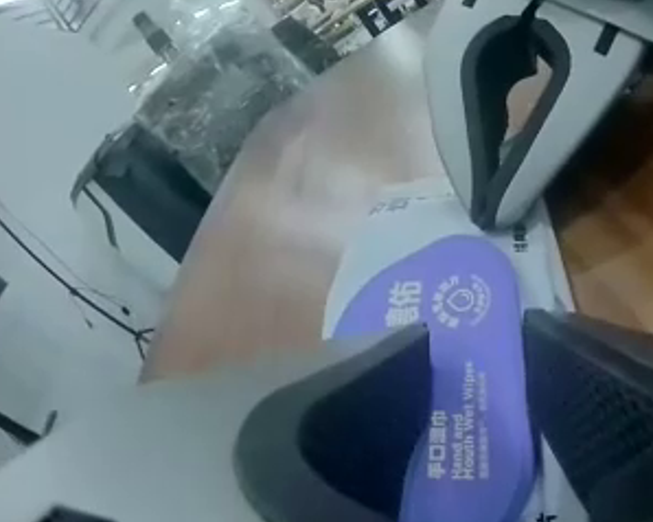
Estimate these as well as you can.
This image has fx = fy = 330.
> Which is the more faraway one, the lid seen at column 463, row 325 or the spot at pixel column 169, row 207?
A. the spot at pixel column 169, row 207 B. the lid seen at column 463, row 325
A. the spot at pixel column 169, row 207
> Please tell me the depth of the spot at pixel column 272, row 137 as seen from the camera.
A. 69 mm B. 288 mm C. 588 mm D. 141 mm
C. 588 mm
> Tell me how far into the scene the spot at pixel column 437, row 82 sits, measured from the camera.
A. 29 mm B. 125 mm C. 60 mm
B. 125 mm
> The spot at pixel column 579, row 185 farther than the spot at pixel column 647, row 207 by?
A. 32 mm B. 8 mm C. 16 mm D. 4 mm
A. 32 mm
> Tell me which of the spot at pixel column 456, row 413 and the spot at pixel column 386, row 281 is more distant from the lens.
A. the spot at pixel column 386, row 281 B. the spot at pixel column 456, row 413
A. the spot at pixel column 386, row 281
> Can you measure the lid seen at column 463, row 325 to the spot at pixel column 579, row 185?
A. 94 mm B. 65 mm
A. 94 mm
